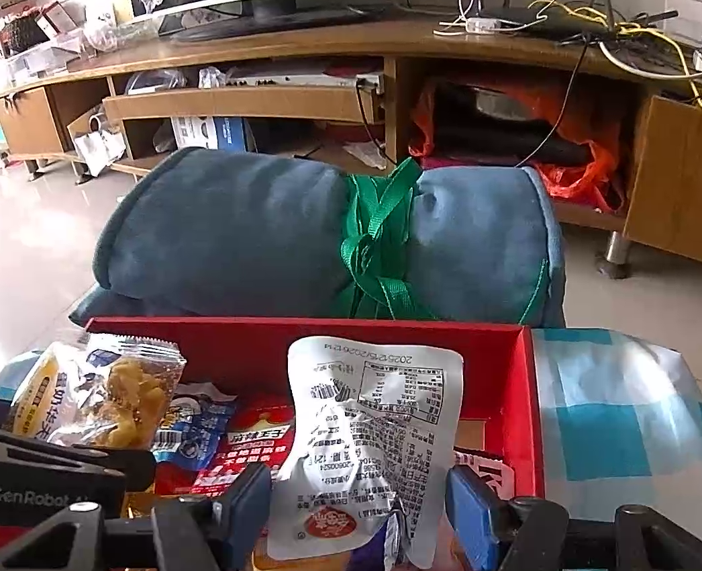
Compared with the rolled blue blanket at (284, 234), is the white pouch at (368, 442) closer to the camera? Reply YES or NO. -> YES
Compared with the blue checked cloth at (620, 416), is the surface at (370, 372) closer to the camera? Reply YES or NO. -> YES
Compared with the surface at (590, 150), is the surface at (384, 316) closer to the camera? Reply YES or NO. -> YES
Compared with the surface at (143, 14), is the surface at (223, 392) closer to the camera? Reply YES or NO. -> YES
